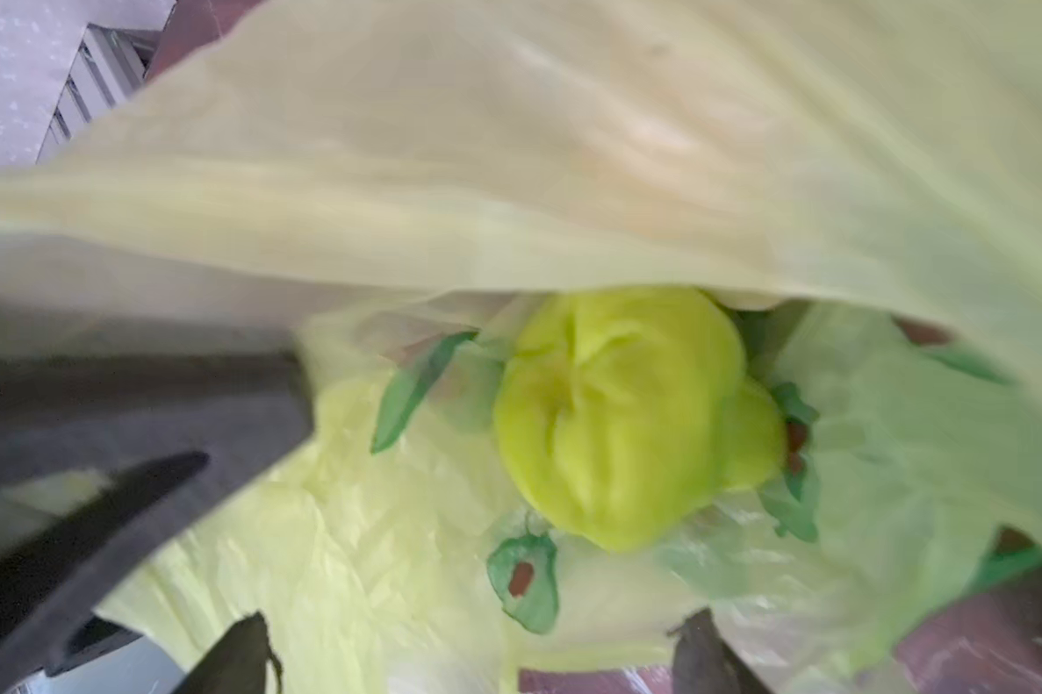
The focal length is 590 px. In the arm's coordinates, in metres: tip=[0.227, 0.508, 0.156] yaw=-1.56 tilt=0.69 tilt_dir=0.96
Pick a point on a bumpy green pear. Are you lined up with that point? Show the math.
Bumpy green pear: pixel (625, 418)
Spot straight below the gripper: (590, 529)
Gap right in the image ≈ 0.007 m
Gap up in the image ≈ 0.025 m
Image right, in the arm's axes = (cos(yaw), sin(yaw)) = (cos(-1.56), sin(-1.56)) = (0.011, -1.000)
Image up, in the arm's axes = (-sin(yaw), cos(yaw)) = (1.000, 0.011)
Move = gap right × image right + gap up × image up = 0.007 × (0.011, -1.000) + 0.025 × (1.000, 0.011) = (0.025, -0.007) m
Goal = tip + move = (0.227, 0.508) + (0.025, -0.007) = (0.252, 0.501) m
Distance to move = √(0.025² + (-0.007)²) = 0.026 m
Lined up (within 0.02 m)? 0.026 ≥ 0.02, so no
